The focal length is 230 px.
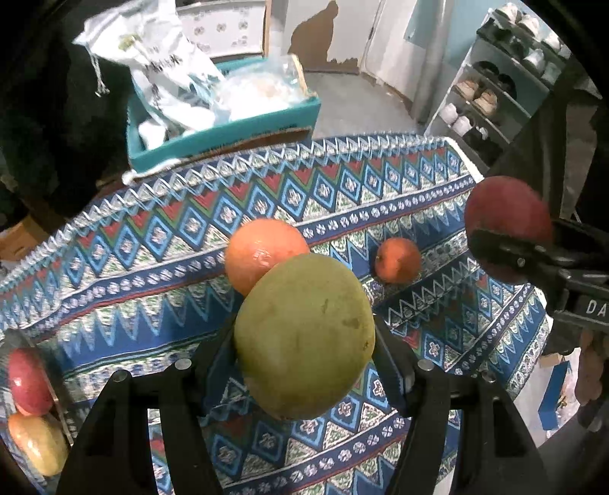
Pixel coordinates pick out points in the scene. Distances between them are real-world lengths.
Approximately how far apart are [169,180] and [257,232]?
132 millimetres

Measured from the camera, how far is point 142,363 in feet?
0.470

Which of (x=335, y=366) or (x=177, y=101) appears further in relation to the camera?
(x=177, y=101)

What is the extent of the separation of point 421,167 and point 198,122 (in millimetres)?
376

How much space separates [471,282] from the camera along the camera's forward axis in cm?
24.1

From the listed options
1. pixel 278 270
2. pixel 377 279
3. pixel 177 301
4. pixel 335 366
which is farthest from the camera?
pixel 377 279

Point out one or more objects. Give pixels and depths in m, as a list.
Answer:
- worktop (152,244): 0.191 m

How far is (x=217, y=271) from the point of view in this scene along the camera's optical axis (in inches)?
7.92

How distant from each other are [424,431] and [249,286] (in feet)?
0.479

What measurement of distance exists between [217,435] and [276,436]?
4.8 centimetres

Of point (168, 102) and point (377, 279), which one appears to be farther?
point (168, 102)

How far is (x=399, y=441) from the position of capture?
0.146m

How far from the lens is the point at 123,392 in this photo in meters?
0.051

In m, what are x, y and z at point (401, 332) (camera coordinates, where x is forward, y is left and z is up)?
(0.207, -0.097, -0.074)

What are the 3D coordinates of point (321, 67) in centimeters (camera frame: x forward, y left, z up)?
(120.6, -12.2, 129.5)

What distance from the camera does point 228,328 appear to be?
0.097 metres

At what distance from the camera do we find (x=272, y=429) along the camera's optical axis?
150mm

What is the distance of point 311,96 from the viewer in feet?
1.152
